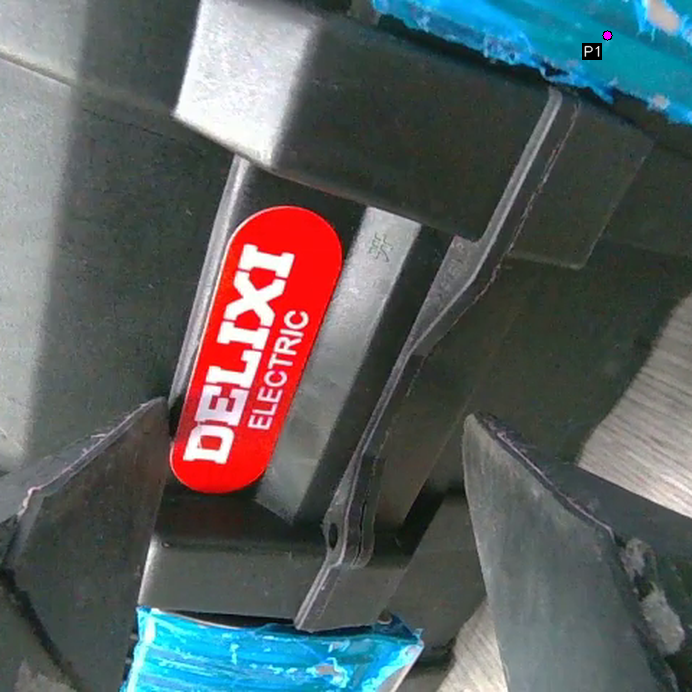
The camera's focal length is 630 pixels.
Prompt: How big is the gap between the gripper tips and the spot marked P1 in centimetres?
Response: ~9.7 cm

